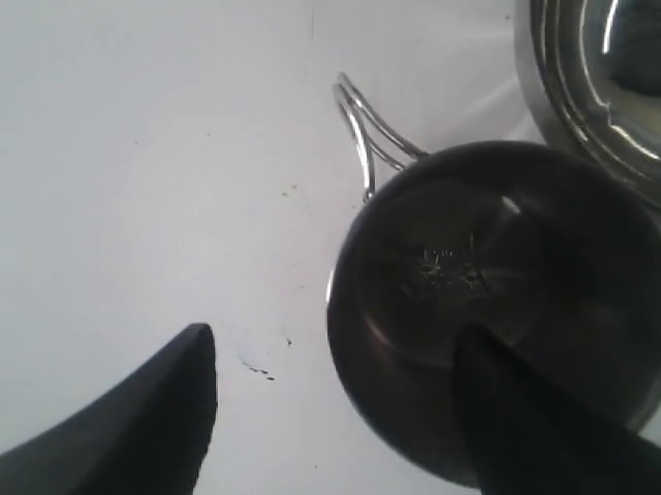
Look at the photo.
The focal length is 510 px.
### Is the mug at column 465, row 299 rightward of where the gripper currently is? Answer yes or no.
Yes.

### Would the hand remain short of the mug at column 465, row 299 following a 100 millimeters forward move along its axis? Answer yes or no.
No.

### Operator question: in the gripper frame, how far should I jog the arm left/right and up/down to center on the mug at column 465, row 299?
Right by 51 millimeters and down by 24 millimeters.

